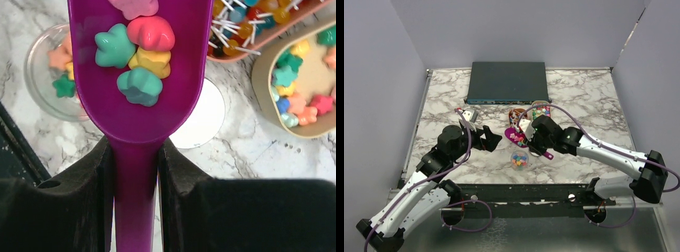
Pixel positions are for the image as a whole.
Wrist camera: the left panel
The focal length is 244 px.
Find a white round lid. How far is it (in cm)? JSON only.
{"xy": [206, 118], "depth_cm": 26.6}
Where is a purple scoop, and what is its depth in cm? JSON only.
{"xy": [135, 109], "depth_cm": 12.9}
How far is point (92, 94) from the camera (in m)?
0.120
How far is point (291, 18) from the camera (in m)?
0.228
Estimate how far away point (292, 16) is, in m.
0.231
